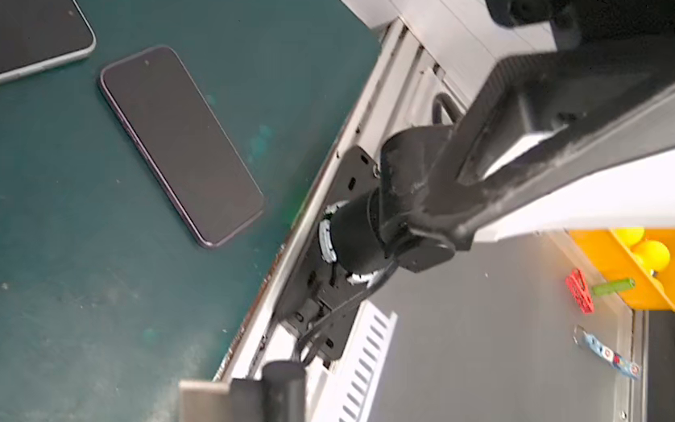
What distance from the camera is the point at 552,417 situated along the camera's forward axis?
629 millimetres

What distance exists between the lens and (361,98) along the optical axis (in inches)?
22.83

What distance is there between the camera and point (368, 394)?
1.503ft

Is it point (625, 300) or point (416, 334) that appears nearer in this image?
point (416, 334)

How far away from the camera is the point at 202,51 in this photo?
46.3 centimetres

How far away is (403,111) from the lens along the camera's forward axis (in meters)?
0.624

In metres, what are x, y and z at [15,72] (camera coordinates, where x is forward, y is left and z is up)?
(0.345, 0.214, 0.086)

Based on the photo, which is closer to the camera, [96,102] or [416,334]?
[96,102]

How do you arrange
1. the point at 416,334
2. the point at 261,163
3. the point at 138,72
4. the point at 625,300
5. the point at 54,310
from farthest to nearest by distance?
1. the point at 625,300
2. the point at 416,334
3. the point at 261,163
4. the point at 138,72
5. the point at 54,310

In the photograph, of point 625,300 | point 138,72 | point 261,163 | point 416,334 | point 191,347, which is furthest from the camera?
point 625,300

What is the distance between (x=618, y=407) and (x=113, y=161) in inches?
27.02

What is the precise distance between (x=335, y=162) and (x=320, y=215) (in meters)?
0.063

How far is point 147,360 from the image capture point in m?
0.343

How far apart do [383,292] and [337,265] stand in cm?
6.6

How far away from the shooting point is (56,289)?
1.048 ft

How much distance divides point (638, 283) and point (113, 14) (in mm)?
717

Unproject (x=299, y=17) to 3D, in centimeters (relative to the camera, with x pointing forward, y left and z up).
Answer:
(56.0, 4.3, 17.9)

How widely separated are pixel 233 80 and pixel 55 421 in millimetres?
295

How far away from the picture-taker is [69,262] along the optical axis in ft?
1.085

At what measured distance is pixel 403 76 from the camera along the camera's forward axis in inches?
25.31

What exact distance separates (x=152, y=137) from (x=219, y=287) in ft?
0.383

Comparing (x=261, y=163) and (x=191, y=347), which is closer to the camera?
(x=191, y=347)

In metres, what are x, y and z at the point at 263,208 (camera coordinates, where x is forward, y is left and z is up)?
(0.451, 0.064, 0.001)
